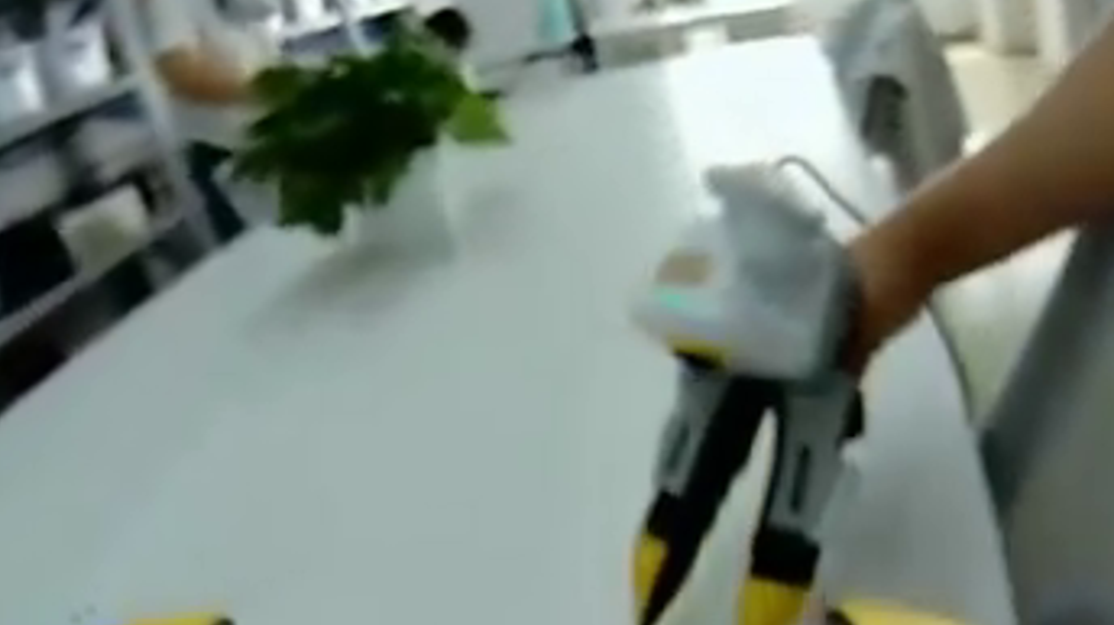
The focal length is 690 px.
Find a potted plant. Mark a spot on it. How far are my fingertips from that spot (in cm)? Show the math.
Where the fingertips would meet: at (532, 623), depth ≈ 11.6 cm
Potted plant: at (344, 137), depth ≈ 81.3 cm
Forward = object depth − fingertip depth = 81.3 − 11.6 = 69.7 cm
Right of the fingertips ≈ -21.0 cm
Down from the fingertips ≈ -25.9 cm
Distance = √(forward² + right² + down²) = √(69.7² + (-21.0)² + (-25.9)²) = 77.3 cm
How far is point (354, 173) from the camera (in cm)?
83.2
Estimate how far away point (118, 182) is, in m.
2.644
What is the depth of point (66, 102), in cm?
184.8
